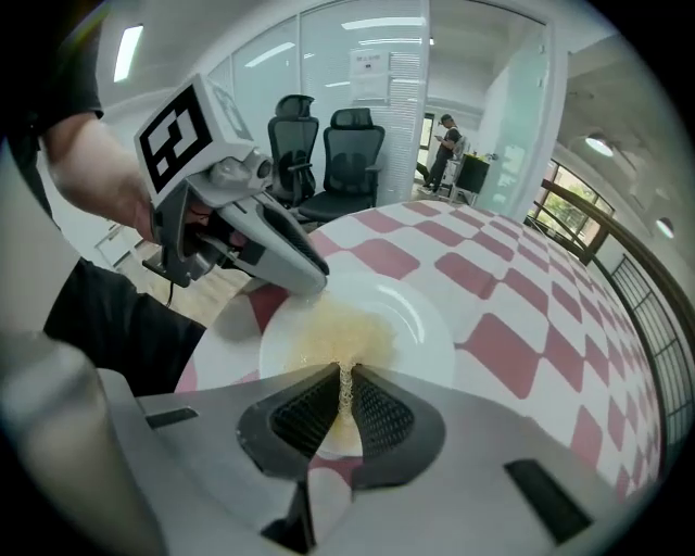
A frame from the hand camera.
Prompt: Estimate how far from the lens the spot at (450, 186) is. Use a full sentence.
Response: Measured from the camera, the spot at (450, 186) is 268.5 centimeters away.

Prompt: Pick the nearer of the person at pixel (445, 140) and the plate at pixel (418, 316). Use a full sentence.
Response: Between the person at pixel (445, 140) and the plate at pixel (418, 316), the one more in the foreground is the plate.

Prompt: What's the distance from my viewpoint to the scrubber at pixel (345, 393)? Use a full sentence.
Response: The scrubber at pixel (345, 393) has a depth from the camera of 10.2 centimeters.

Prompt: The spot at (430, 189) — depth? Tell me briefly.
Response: The spot at (430, 189) is at a depth of 286.5 centimeters.

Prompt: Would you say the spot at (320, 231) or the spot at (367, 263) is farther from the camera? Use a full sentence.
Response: Between the spot at (320, 231) and the spot at (367, 263), the object deeper in the scene is the spot at (320, 231).

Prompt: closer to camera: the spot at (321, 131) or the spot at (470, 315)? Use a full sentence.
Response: Of the spot at (321, 131) and the spot at (470, 315), the lower depth value goes to the spot at (470, 315).

